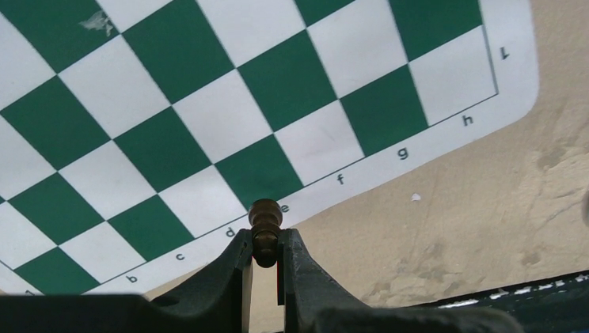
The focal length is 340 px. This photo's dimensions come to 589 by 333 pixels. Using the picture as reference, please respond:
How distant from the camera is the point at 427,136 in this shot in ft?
0.607

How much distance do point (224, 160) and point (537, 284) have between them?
245 millimetres

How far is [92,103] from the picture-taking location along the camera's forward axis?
16.2 centimetres

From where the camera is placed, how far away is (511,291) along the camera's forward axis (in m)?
0.249

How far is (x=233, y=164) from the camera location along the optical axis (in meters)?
0.184

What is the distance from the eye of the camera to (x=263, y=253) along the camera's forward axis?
14.1 cm

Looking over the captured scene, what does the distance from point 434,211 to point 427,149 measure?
0.045 m

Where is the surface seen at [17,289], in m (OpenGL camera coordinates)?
(-0.179, -0.080, -0.212)

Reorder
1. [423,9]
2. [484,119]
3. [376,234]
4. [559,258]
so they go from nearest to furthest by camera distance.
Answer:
[423,9]
[484,119]
[376,234]
[559,258]

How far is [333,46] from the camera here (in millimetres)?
160

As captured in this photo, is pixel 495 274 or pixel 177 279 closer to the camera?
pixel 177 279

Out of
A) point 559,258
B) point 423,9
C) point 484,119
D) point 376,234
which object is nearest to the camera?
point 423,9

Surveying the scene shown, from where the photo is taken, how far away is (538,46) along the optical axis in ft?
0.551

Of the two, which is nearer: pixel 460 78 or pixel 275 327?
pixel 460 78

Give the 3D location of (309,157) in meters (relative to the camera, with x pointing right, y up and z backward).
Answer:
(0.008, 0.005, -0.185)

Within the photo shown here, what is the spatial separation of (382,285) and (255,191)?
119 millimetres

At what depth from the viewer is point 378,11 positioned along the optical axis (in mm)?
154

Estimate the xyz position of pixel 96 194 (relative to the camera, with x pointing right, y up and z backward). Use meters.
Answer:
(-0.109, -0.015, -0.185)

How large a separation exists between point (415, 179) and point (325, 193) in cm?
5.3

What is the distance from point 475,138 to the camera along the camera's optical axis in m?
0.188

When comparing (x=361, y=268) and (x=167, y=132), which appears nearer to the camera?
(x=167, y=132)

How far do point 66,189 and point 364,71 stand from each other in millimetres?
170
